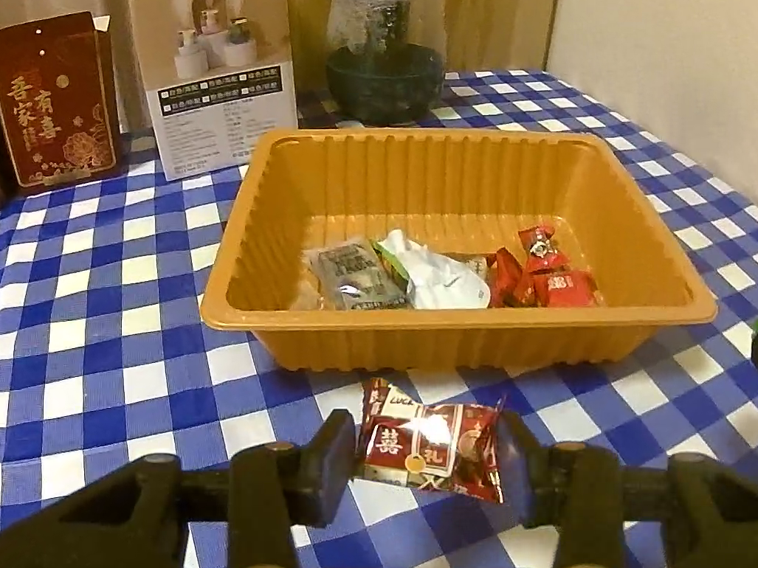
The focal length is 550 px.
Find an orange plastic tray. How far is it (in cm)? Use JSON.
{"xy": [463, 192], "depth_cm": 43.5}
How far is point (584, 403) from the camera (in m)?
0.307
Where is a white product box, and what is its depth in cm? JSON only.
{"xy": [209, 23], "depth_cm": 39.2}
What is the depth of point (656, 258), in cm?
32.8
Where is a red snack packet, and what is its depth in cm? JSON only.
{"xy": [410, 442], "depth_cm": 15.2}
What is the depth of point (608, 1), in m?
0.609
